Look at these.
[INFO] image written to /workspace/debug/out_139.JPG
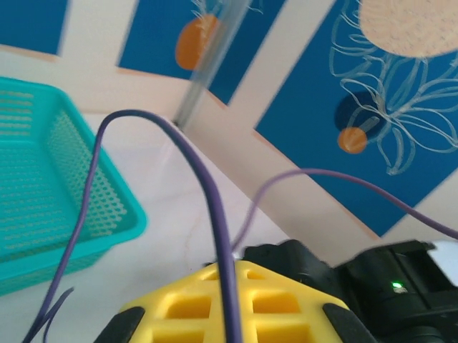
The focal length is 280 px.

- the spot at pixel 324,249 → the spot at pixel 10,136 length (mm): 702
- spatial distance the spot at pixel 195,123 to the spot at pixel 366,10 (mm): 542
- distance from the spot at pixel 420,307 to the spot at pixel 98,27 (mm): 665
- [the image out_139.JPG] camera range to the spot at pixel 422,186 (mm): 569
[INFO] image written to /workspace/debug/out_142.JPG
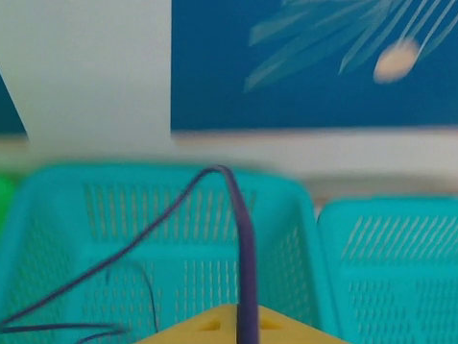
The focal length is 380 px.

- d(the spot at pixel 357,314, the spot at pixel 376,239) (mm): 84
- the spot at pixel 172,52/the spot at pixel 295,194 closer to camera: spot at pixel 172,52
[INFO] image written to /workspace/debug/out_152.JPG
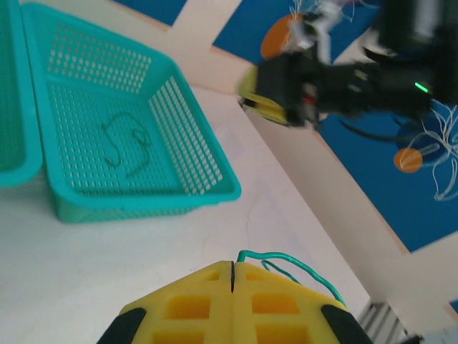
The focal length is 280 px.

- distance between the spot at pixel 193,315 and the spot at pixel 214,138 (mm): 416
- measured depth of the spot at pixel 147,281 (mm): 363
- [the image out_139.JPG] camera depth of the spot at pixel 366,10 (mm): 592
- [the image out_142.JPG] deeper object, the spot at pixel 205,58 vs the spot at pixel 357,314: spot at pixel 357,314
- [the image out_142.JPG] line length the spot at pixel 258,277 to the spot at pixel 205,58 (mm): 240
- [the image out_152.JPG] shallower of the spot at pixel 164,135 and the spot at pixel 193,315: spot at pixel 193,315
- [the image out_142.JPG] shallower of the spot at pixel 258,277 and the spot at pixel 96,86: spot at pixel 96,86
